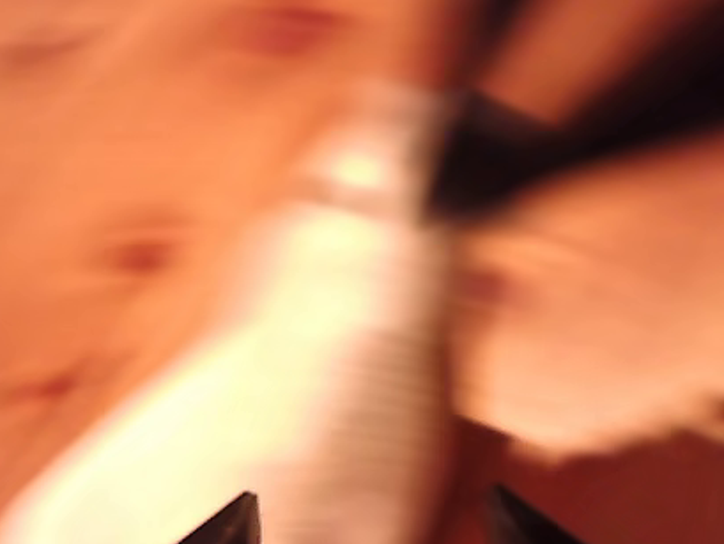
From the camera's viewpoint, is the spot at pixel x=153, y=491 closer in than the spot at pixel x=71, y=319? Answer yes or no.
yes
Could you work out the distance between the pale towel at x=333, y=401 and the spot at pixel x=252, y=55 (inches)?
Looks like 7.4 inches.
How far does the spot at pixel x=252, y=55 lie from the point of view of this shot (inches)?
Around 15.8 inches.
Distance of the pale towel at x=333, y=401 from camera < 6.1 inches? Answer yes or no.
no
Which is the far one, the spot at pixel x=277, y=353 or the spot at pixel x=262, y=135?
The farther one is the spot at pixel x=262, y=135.
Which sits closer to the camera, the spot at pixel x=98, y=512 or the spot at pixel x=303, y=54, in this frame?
Pretty sure it's the spot at pixel x=98, y=512.
